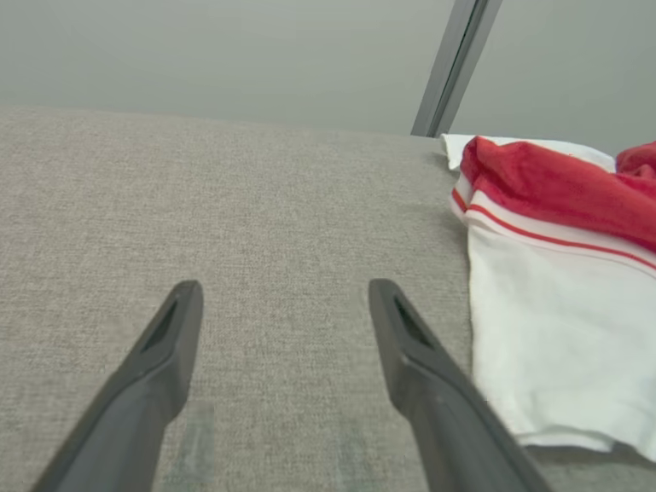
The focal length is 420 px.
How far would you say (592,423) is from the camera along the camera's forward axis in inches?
5.53

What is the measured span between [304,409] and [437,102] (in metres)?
0.601

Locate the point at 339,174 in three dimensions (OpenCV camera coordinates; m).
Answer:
(0.008, -0.046, 0.274)

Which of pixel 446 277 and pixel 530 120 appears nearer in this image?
pixel 446 277

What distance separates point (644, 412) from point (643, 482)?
0.023 m

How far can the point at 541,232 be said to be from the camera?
21.0 centimetres

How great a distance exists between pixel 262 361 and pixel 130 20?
20.90 inches

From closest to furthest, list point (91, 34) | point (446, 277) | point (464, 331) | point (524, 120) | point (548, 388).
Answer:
point (548, 388) < point (464, 331) < point (446, 277) < point (91, 34) < point (524, 120)

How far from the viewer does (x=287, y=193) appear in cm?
24.1

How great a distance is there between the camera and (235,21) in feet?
1.729

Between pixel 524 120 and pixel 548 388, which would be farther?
pixel 524 120

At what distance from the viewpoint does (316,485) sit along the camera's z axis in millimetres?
125

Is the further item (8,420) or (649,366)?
(649,366)

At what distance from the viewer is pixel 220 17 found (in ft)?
1.706

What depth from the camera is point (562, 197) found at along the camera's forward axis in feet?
0.680

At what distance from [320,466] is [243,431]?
0.084ft

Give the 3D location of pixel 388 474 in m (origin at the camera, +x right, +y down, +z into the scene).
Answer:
(0.018, 0.069, 0.131)

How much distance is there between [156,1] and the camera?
19.55 inches

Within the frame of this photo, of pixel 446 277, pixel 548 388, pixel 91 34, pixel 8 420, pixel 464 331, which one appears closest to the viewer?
pixel 8 420

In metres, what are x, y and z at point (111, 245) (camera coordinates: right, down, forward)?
(-0.097, 0.000, 0.184)

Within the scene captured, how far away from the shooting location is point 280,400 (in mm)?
142

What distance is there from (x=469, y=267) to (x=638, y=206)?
0.076 meters

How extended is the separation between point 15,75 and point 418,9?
0.542 m
